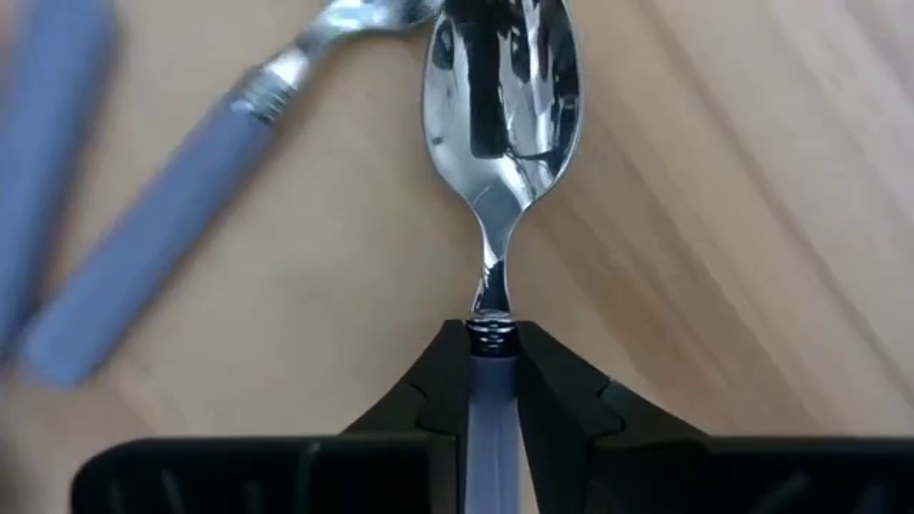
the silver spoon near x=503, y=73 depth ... 0.10m
